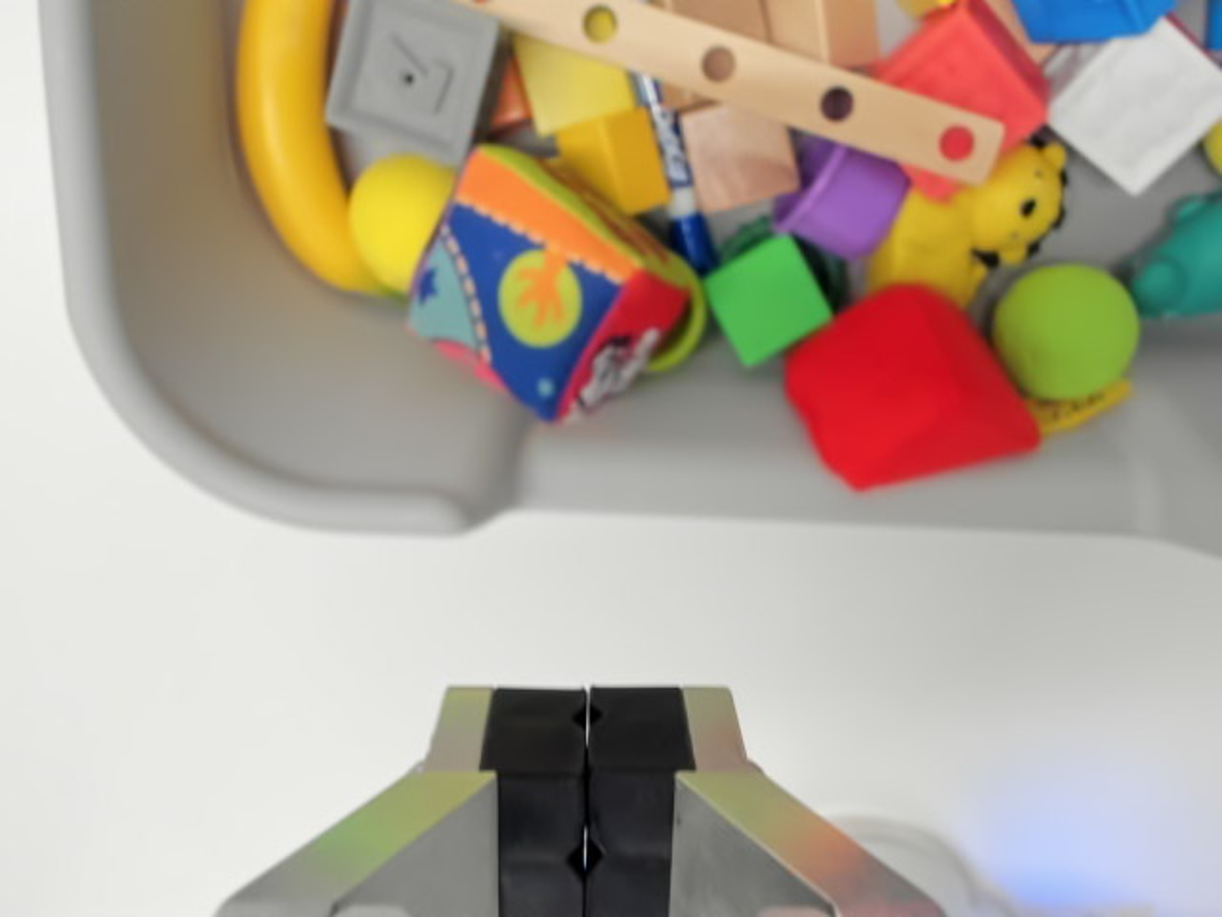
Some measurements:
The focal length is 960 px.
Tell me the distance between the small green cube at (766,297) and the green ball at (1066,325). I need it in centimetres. around 12.9 cm
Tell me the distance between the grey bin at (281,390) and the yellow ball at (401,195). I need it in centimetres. around 9.5 cm
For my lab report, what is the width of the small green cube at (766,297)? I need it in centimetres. around 4.6 cm
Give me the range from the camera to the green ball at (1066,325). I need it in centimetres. around 42.0 cm
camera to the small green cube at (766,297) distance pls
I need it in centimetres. around 43.4 cm
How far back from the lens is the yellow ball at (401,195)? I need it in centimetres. around 39.8 cm
